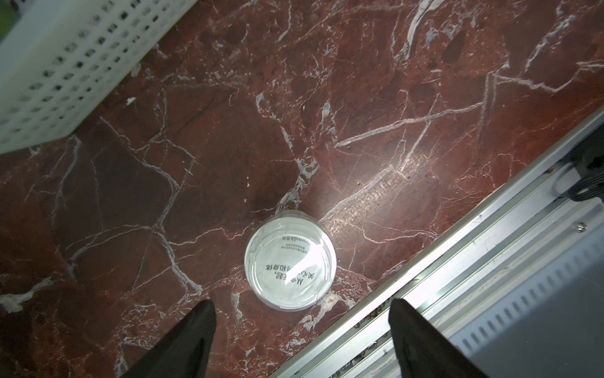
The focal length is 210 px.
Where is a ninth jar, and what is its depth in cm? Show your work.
Location: (291, 262)
Endpoints: (257, 228), (322, 296)
Size in pixels = √((322 - 257)² + (296 - 228)²) = 94 px
Physical size ≈ 7.2 cm
Distance = focal length · physical size / size in pixels = 210 · 7.2 / 94 = 16.1 cm
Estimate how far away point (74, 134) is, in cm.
20.3
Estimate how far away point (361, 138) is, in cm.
20.7
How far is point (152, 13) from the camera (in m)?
0.150
